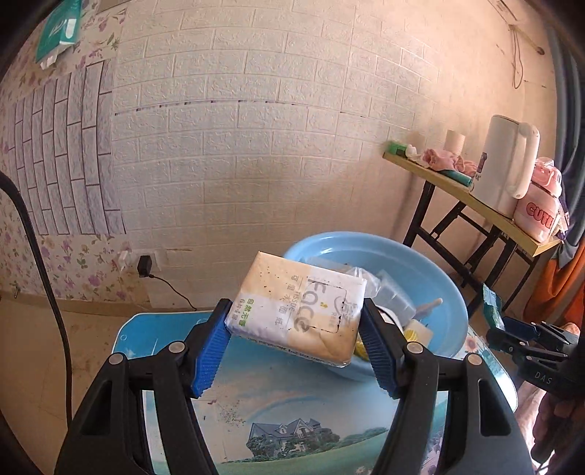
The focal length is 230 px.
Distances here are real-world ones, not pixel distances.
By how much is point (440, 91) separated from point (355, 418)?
3.310ft

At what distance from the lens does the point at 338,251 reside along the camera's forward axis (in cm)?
35.1

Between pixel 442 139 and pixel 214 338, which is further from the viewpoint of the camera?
pixel 442 139

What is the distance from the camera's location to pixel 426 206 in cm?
70.9

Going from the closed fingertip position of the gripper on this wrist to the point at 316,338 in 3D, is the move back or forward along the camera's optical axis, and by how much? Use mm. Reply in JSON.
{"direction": "back", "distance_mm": 37}

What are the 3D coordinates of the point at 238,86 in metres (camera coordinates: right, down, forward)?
(-0.148, -0.420, 0.475)

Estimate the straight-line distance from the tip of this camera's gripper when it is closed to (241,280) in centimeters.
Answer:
74.1

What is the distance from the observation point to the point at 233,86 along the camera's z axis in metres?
0.472

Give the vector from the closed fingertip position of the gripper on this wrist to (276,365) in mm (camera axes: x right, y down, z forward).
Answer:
(-21, 113, 114)

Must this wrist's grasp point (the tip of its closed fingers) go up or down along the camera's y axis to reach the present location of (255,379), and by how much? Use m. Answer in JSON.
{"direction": "down", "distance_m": 0.122}

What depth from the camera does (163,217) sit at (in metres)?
0.622

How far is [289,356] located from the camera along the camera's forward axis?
0.847 ft

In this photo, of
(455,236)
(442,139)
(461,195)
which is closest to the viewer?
(461,195)

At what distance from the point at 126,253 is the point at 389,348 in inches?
33.00

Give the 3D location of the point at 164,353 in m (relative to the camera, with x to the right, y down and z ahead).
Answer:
(-0.047, 0.040, 0.065)

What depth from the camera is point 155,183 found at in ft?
1.831

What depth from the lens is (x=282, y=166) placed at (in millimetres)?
641

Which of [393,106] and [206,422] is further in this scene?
[393,106]

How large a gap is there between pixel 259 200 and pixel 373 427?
25.19 inches

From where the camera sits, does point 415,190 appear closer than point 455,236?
Yes

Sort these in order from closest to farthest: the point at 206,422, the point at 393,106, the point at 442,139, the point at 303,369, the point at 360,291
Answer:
the point at 360,291, the point at 206,422, the point at 303,369, the point at 393,106, the point at 442,139

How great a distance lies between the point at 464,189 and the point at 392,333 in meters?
0.561

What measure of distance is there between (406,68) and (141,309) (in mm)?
1395

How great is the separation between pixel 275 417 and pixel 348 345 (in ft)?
0.570

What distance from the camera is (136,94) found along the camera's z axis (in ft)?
1.291

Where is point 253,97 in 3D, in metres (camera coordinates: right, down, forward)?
(-0.109, -0.397, 0.504)

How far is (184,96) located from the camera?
1.474 ft
